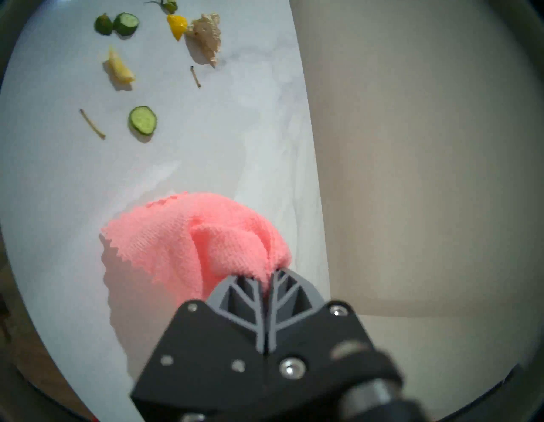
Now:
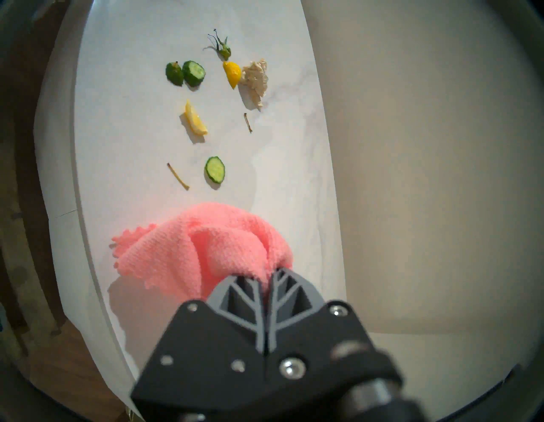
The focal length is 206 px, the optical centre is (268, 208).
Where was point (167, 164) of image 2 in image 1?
[80, 110]
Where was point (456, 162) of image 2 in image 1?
[444, 139]
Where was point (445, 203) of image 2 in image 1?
[433, 182]
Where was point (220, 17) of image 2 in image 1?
out of view
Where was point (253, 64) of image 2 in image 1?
[202, 16]
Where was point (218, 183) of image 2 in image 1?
[147, 135]
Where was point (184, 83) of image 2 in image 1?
[113, 33]
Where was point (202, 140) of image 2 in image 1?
[129, 88]
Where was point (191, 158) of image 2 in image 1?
[111, 106]
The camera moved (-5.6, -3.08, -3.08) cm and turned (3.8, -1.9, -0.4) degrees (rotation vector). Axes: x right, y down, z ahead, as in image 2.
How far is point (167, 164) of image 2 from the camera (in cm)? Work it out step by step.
Match in image 1: (80, 110)
Lens distortion: too large to triangulate
Estimated depth ≈ 17.4 cm
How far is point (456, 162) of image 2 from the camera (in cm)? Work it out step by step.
Match in image 1: (444, 139)
Lens distortion: too large to triangulate
Estimated depth ≈ 74.5 cm
